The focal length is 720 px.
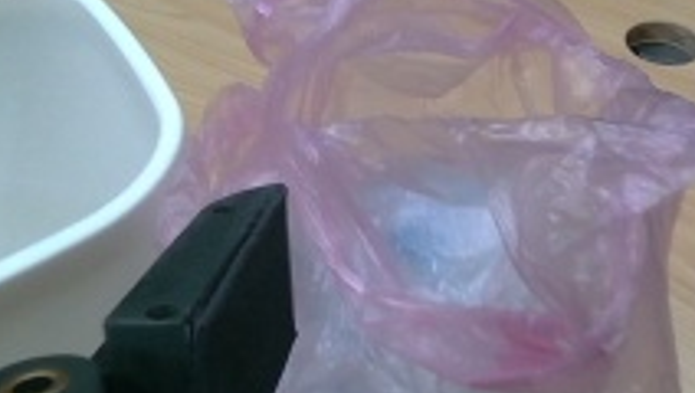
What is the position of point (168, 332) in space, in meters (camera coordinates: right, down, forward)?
(-0.016, 0.012, 0.068)

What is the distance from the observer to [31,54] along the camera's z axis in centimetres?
24.8

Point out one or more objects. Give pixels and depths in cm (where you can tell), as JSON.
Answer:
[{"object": "bin", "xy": [132, 73], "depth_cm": 20.5}, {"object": "bag", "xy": [476, 201]}]

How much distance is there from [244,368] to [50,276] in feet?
0.310

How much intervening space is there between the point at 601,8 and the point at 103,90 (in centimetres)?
35.6

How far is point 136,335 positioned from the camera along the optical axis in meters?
0.069

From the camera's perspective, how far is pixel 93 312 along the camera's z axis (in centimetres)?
17.8

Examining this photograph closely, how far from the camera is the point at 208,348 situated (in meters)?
0.070

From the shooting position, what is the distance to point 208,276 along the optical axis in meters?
0.077

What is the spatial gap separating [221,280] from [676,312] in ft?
0.920

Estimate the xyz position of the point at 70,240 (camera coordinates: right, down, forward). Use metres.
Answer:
(-0.058, 0.009, 0.160)

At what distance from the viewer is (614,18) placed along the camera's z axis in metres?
0.464

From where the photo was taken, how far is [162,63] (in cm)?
47.5

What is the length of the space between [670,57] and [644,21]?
4.3cm

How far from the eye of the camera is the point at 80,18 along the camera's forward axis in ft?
0.772
